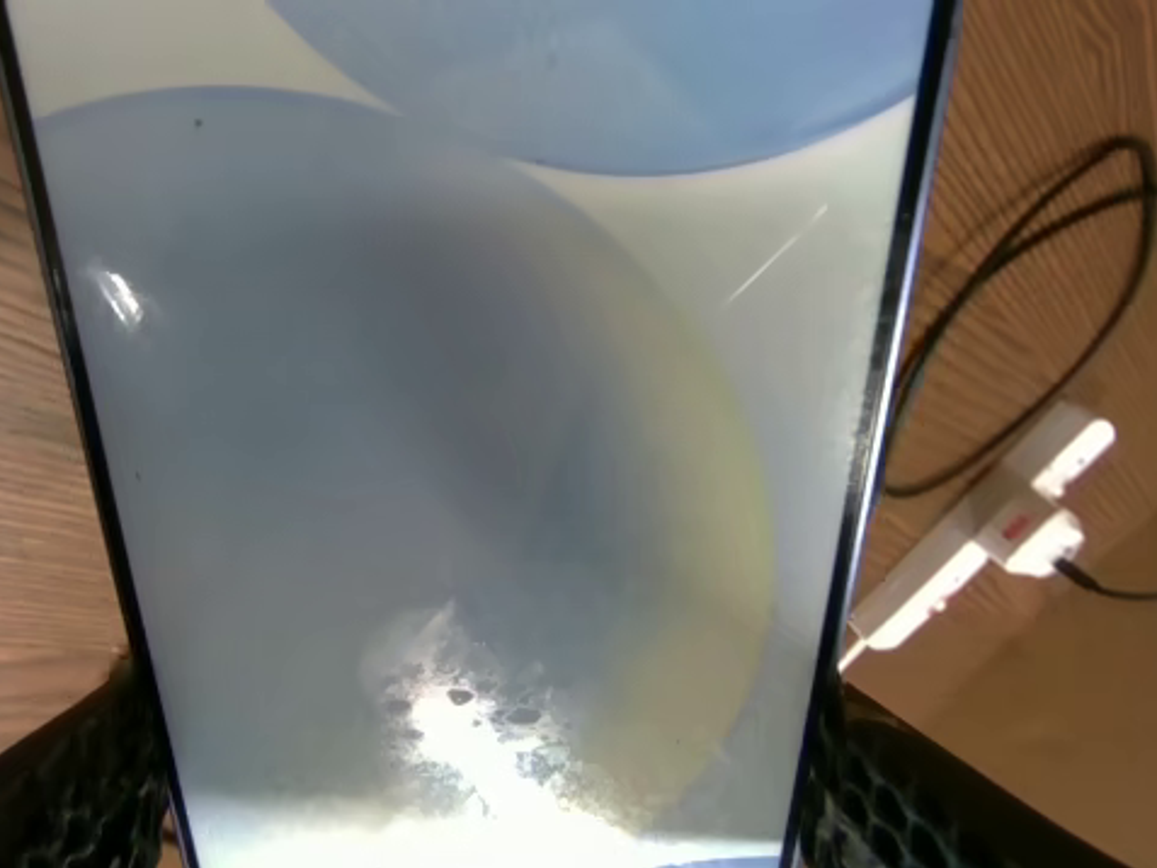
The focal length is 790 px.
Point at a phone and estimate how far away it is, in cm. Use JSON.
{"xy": [476, 437], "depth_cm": 7.4}
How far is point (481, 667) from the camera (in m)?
0.083
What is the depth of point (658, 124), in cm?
6.3
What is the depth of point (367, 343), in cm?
7.0
